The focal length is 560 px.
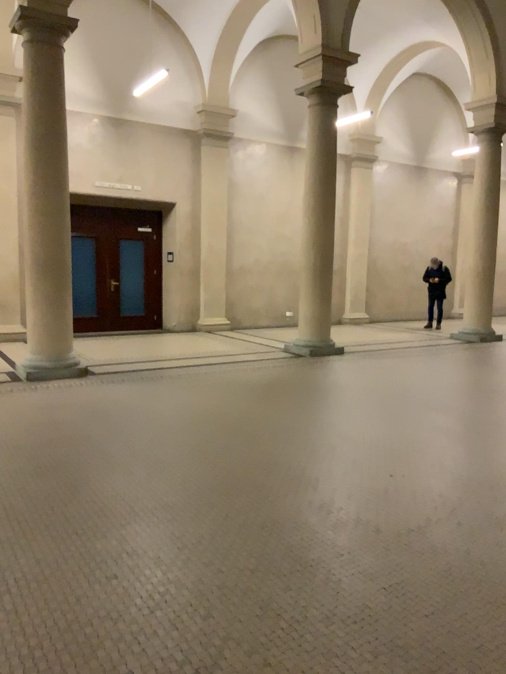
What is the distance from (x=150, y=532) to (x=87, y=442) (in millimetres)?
1585

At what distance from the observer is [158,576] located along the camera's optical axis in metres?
2.50

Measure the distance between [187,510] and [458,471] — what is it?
6.23 feet

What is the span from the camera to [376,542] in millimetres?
2854

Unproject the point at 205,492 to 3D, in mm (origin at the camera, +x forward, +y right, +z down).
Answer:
(3424, -283, 993)

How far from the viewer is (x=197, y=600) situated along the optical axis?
7.64ft

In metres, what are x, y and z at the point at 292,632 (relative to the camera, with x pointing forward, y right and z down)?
(2.15, 0.16, 1.16)

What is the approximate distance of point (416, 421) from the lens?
16.1ft

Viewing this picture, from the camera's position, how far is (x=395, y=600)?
93.2 inches

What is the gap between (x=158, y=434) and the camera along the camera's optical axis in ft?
14.8

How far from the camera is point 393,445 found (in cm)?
433

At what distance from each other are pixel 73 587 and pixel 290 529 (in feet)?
3.67

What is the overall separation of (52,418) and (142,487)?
1805 mm

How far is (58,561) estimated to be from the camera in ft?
8.56

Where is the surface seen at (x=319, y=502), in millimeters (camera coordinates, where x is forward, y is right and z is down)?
(3305, 394, 1021)

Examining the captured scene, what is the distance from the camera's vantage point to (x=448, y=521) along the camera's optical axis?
3.12 meters
